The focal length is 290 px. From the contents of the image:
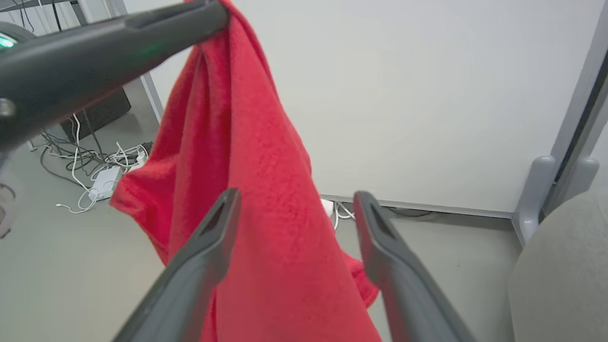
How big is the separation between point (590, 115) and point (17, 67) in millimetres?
778

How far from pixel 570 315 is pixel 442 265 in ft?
1.30

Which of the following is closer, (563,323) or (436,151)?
(563,323)

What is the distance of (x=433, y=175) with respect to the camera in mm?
696

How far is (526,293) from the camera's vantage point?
40.9 centimetres

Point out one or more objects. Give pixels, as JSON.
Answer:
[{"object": "red cloth", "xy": [267, 256]}]

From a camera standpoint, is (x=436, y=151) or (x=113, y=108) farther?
(x=113, y=108)

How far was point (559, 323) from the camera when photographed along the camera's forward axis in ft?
1.02

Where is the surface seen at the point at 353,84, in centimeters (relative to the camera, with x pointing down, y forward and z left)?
(-18.9, 63.4, -10.8)

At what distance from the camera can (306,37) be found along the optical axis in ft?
2.00

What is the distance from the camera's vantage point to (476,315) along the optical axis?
568 mm

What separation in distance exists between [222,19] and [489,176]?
2.382 ft

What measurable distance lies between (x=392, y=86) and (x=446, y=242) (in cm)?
42.5

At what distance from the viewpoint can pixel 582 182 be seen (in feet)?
1.96

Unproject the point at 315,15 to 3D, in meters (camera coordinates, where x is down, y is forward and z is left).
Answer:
(-0.311, 0.581, -0.023)

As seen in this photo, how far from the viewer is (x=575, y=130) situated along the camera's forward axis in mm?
556

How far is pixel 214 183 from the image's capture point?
12.6 centimetres

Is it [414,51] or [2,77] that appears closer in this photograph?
[2,77]
